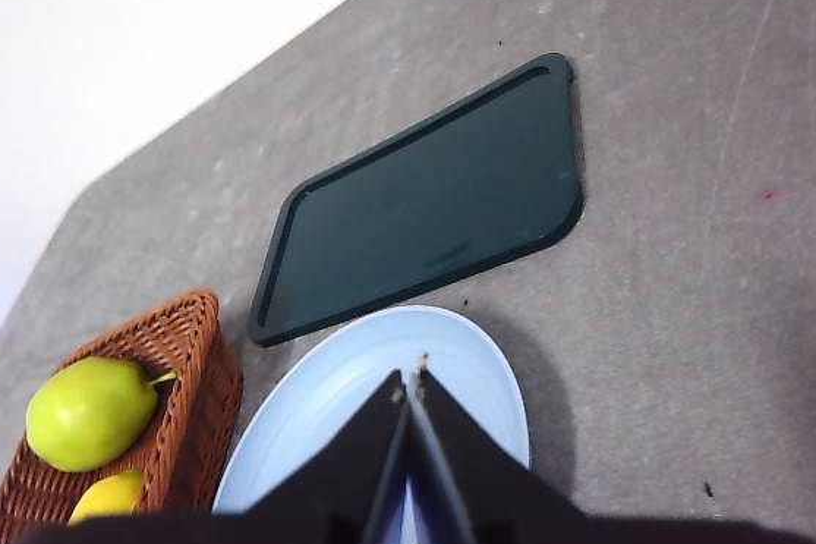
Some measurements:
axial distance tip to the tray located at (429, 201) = 320 millimetres.
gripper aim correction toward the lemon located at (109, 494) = Left: 185 millimetres; down: 210 millimetres.
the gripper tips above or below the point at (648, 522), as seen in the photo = Above.
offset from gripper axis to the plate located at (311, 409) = Left: 59 millimetres; down: 155 millimetres.
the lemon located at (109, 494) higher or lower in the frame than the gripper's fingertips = Lower.
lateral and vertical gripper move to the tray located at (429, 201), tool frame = Right: 13 millimetres; down: 51 millimetres.
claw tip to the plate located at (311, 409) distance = 284 millimetres.
